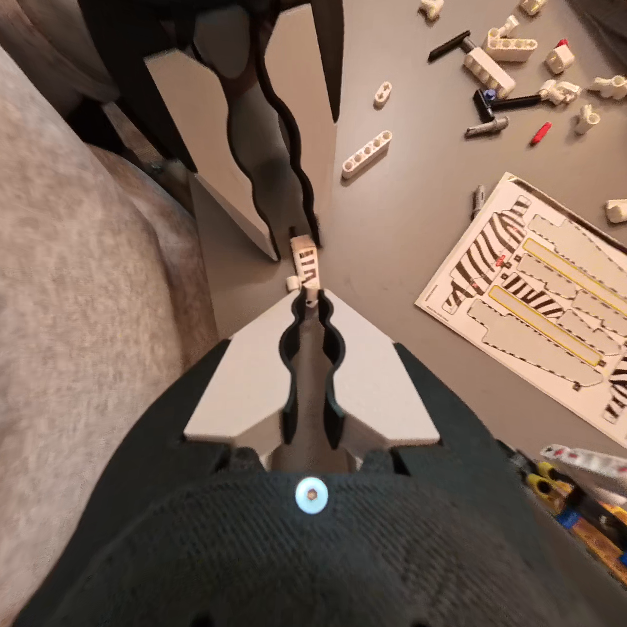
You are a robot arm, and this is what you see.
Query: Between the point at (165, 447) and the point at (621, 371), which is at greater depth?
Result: The point at (621, 371).
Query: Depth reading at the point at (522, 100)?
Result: Around 6.8 inches.
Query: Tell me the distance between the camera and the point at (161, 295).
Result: Around 6.2 inches.
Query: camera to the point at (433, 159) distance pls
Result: Around 7.0 inches.
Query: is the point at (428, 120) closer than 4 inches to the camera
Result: No.
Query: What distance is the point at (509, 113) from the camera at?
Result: Around 7.0 inches.
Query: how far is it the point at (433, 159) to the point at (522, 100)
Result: Around 2.7 inches.
